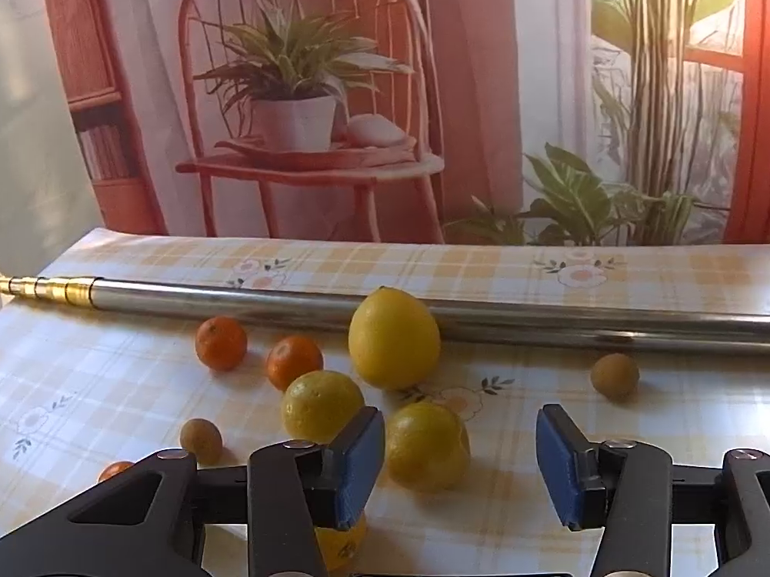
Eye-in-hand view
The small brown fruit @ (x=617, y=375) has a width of 3 cm.
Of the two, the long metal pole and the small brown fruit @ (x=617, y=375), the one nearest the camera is the small brown fruit.
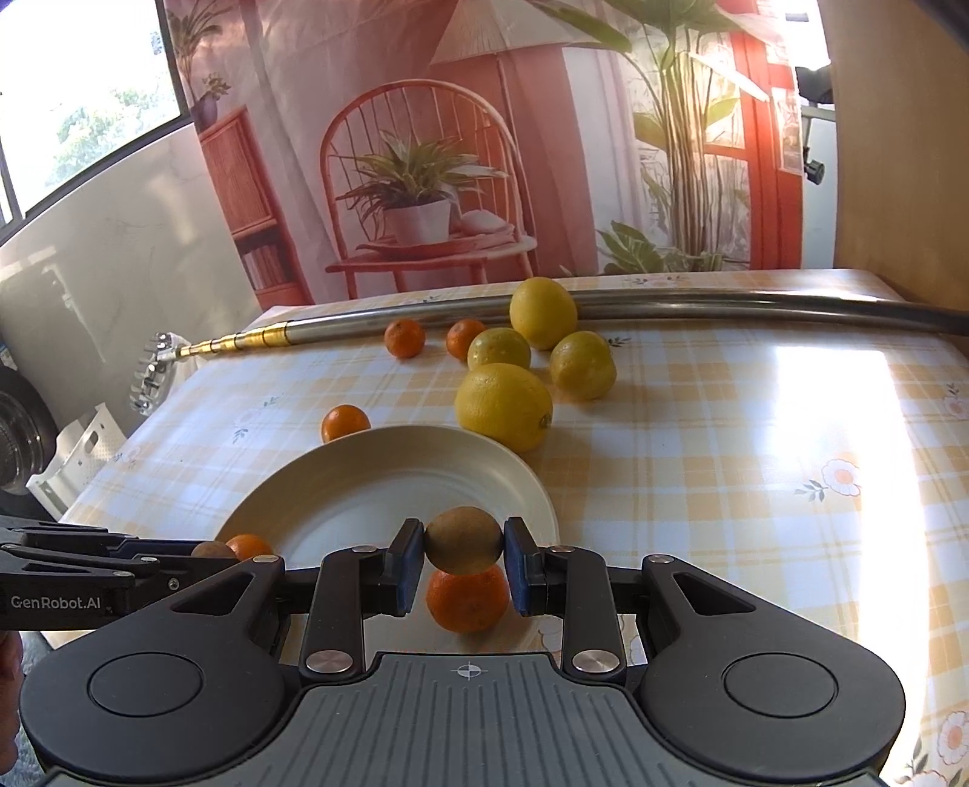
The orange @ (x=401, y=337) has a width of 4 cm.
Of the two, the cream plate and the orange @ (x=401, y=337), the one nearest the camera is the cream plate.
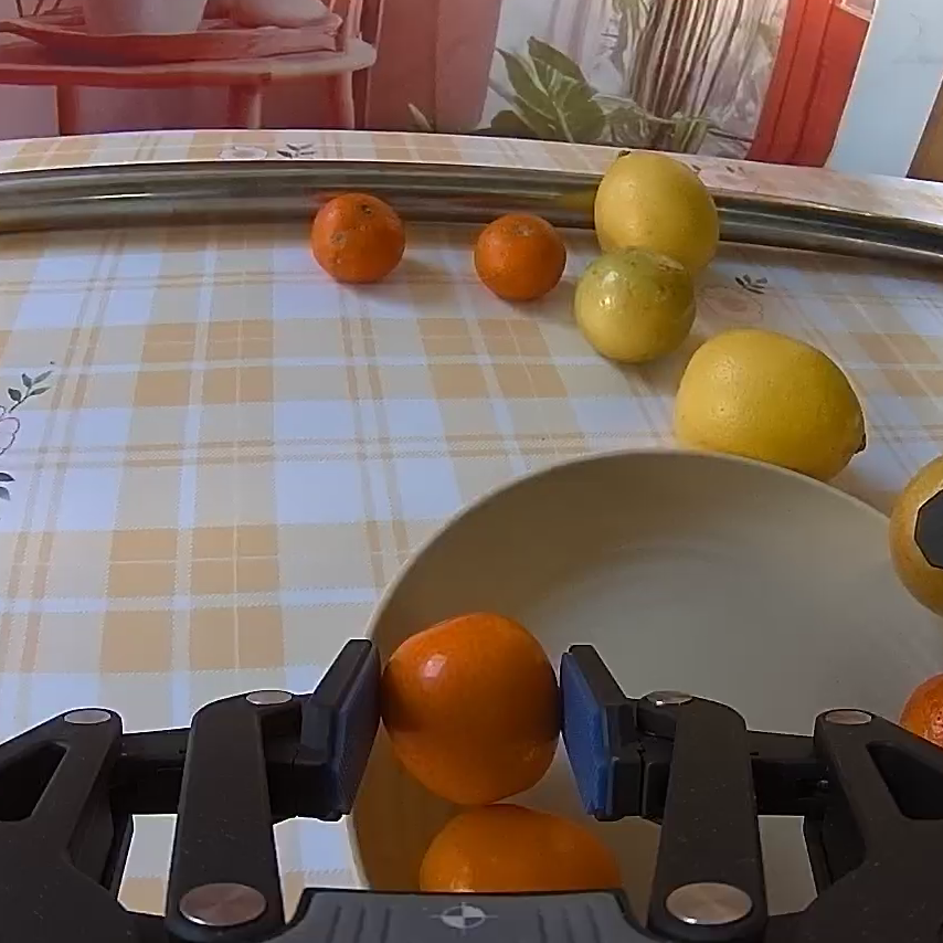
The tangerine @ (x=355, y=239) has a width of 4 cm.
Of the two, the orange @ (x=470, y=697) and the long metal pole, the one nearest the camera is the orange.
